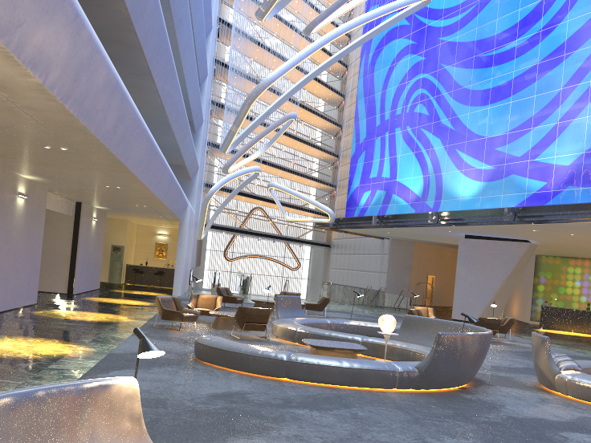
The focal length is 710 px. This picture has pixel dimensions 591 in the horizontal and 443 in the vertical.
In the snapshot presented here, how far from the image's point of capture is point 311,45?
976 inches

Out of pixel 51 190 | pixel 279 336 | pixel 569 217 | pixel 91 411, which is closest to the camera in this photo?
pixel 91 411

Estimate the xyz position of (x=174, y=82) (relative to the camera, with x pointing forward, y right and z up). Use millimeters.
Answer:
(19837, -3353, 3851)

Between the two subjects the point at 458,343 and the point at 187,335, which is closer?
the point at 458,343

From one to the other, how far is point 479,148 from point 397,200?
22.1 feet

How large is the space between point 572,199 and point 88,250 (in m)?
18.3

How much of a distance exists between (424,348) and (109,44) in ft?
33.8

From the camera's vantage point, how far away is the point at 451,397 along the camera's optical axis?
1103cm

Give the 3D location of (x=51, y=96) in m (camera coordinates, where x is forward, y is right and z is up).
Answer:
(8.03, -2.76, 1.41)

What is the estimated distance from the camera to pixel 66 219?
1024 inches

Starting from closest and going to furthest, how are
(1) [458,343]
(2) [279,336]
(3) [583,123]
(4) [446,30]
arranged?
1. (1) [458,343]
2. (2) [279,336]
3. (3) [583,123]
4. (4) [446,30]

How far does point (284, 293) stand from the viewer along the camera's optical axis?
29066mm

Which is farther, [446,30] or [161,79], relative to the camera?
[446,30]

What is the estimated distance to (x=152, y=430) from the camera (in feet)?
23.2

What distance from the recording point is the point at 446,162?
33.4 m

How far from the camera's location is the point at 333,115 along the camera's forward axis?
60393 mm

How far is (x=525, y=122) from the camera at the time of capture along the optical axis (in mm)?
28801

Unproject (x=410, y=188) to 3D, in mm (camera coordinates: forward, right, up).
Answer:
(36038, 5758, 1610)

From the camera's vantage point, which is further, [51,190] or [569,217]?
[569,217]

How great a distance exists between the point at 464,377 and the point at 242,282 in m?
27.9

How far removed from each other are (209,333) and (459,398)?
753cm

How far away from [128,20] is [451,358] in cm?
978

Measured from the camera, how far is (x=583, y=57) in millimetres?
26395
